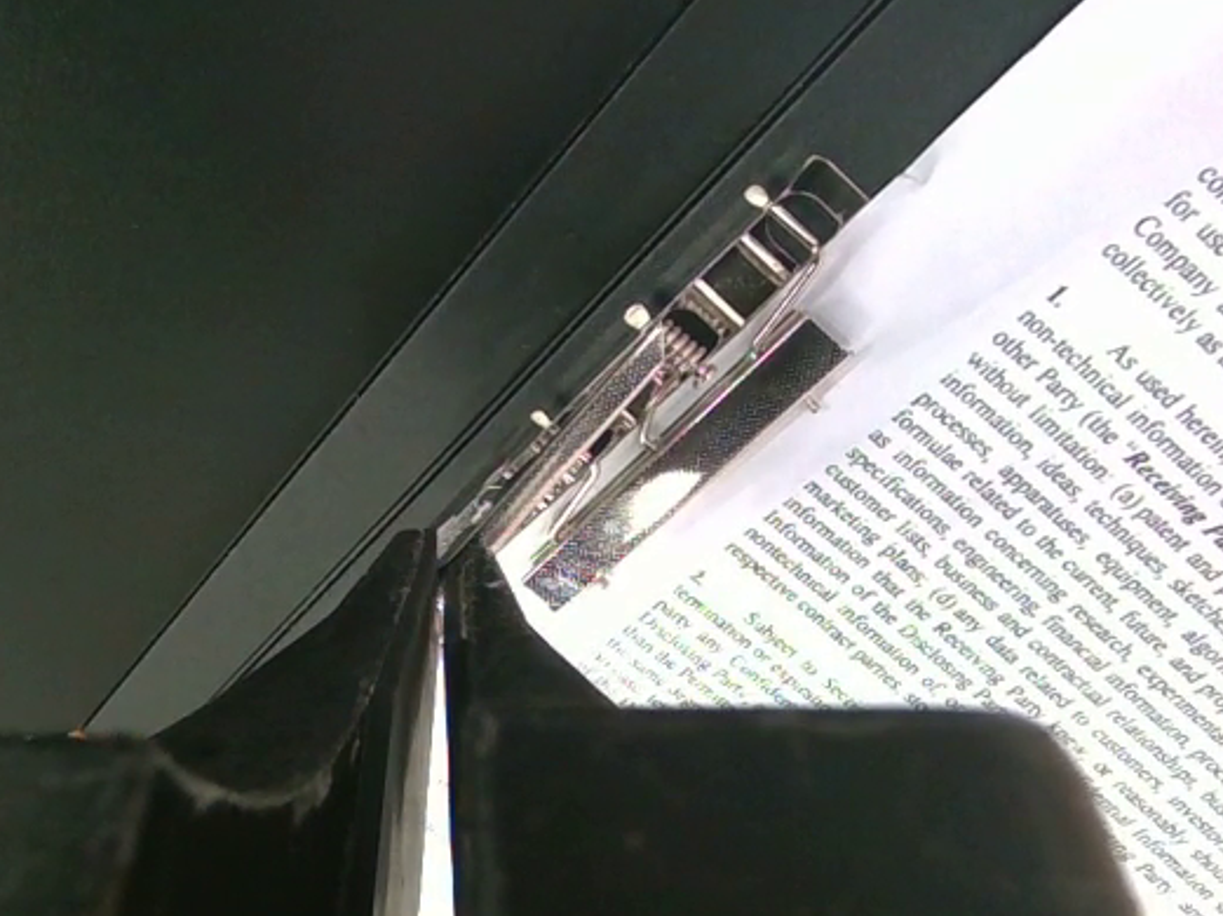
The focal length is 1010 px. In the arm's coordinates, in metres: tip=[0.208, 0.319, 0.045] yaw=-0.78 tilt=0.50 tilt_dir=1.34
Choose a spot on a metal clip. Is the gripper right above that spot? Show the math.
Metal clip: at (696, 369)
Where the gripper would land: (497, 467)
Gap right in the image ≈ 0.032 m
Gap up in the image ≈ 0.022 m
Image right, in the arm's axes = (cos(yaw), sin(yaw)) = (cos(-0.78), sin(-0.78)) = (0.711, -0.703)
Image up, in the arm's axes = (-sin(yaw), cos(yaw)) = (0.703, 0.711)
Move = gap right × image right + gap up × image up = 0.032 × (0.711, -0.703) + 0.022 × (0.703, 0.711) = (0.038, -0.007) m
Goal = tip + move = (0.208, 0.319) + (0.038, -0.007) = (0.246, 0.312) m
Length of the move = √(0.038² + (-0.007)²) = 0.039 m
Lined up (within 0.02 m)? 0.039 ≥ 0.02, so no
